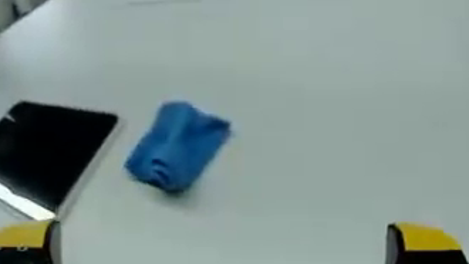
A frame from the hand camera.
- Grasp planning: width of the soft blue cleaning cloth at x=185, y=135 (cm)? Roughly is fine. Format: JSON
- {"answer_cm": 6}
